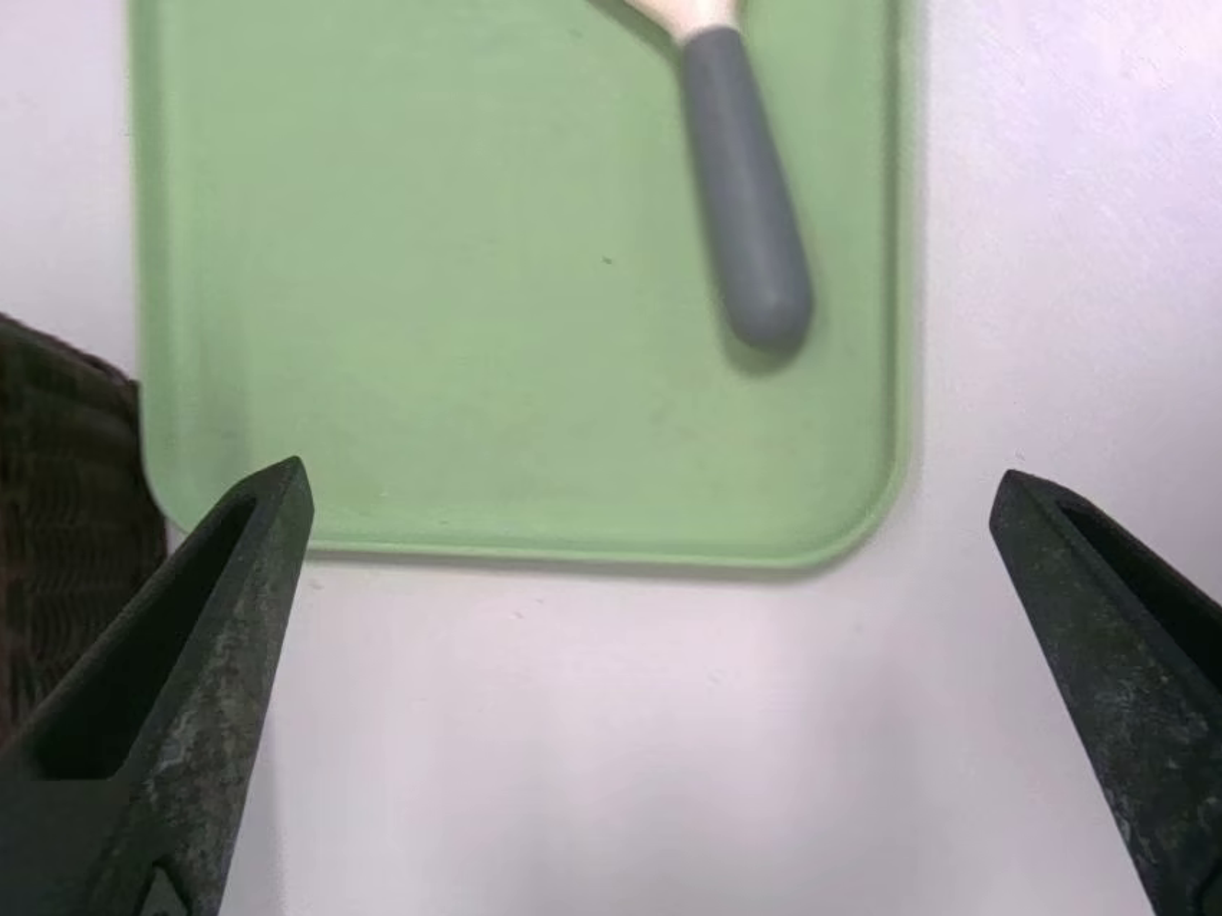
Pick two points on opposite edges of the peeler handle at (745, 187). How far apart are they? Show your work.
Actual span ~ 2.2 cm
Edge pixels: (700, 198), (784, 179)
Apparent span = sqrt((784 - 700)**2 + (198 - 179)**2) = 86 px
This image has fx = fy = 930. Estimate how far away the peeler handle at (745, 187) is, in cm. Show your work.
Distance from the camera = focal length * actual span / apparent span = 930 * 2.2 / 86 = 23.8 cm
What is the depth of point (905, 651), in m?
0.253
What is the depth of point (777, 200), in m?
0.242
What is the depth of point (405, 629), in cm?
32.1
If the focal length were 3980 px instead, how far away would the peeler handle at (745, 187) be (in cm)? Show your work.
Distance from the camera = focal length * actual span / apparent span = 3980 * 2.2 / 86 = 101.8 cm
